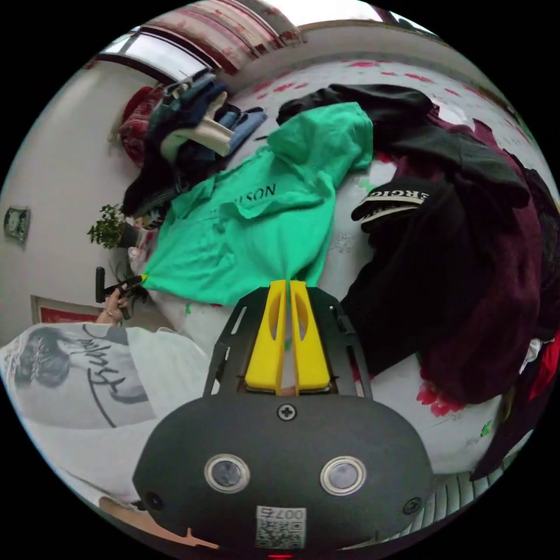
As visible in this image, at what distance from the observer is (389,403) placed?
0.790 feet

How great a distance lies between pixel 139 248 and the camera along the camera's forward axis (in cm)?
113.3

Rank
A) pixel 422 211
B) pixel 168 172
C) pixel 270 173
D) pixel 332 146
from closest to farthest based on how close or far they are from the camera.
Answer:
pixel 422 211 < pixel 332 146 < pixel 270 173 < pixel 168 172

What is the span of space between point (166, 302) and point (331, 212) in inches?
28.58

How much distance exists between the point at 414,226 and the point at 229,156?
2.758 feet

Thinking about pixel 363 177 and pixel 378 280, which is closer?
pixel 378 280

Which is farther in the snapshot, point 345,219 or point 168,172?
point 168,172

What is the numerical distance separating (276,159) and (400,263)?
47.6cm

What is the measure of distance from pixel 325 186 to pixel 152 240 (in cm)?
121.5

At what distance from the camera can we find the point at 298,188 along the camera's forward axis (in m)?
0.390

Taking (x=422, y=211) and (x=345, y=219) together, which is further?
(x=345, y=219)

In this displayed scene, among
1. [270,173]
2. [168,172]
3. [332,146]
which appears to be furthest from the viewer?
[168,172]

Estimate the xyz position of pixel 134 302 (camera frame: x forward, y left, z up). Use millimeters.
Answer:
(1573, 1832, -198)

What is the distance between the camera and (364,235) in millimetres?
312

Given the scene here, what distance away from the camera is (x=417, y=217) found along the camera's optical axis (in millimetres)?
155

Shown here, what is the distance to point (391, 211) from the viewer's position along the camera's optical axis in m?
0.199

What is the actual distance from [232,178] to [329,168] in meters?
0.392

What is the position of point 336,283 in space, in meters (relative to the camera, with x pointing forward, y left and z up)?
(0.328, -0.112, 0.007)

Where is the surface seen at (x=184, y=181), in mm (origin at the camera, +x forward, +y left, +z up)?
(733, 550, 597)

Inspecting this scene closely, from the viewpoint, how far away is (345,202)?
13.42 inches

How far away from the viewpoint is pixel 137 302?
1615 mm

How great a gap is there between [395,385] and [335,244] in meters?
0.320

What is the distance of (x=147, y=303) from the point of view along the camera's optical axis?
1.713 m
